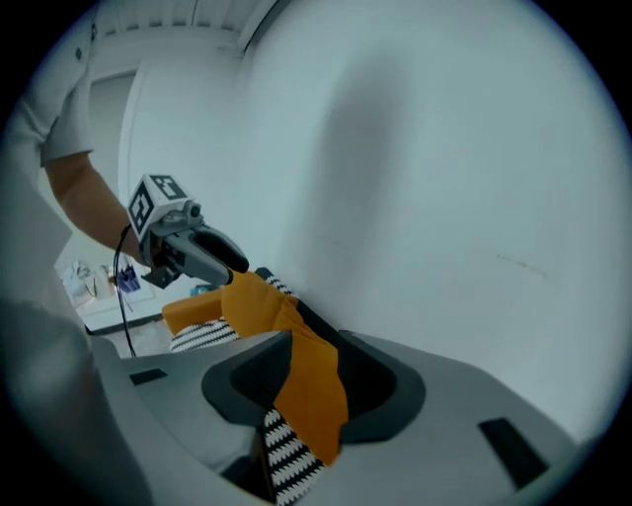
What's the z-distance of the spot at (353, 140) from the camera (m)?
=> 0.315 meters
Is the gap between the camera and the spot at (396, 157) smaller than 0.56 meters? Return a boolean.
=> true
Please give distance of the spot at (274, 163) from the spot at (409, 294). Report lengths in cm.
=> 74.9 centimeters
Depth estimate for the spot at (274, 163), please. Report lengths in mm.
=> 634 millimeters
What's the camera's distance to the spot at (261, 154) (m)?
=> 0.728 meters
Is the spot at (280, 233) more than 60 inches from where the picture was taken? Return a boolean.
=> false
